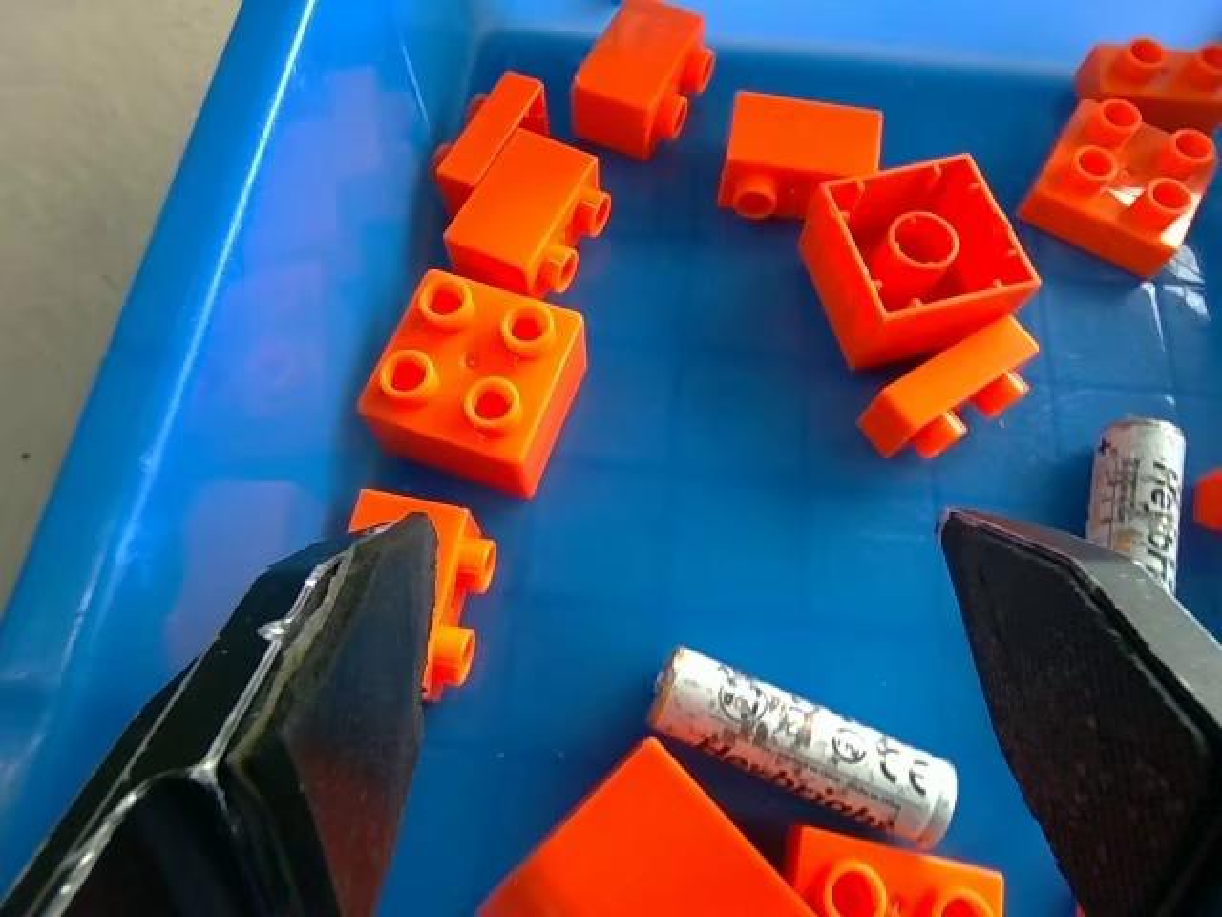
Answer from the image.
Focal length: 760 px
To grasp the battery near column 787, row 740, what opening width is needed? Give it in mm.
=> about 13 millimeters
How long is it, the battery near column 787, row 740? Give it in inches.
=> about 1.9 inches
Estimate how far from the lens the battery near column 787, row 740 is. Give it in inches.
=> about 4.5 inches
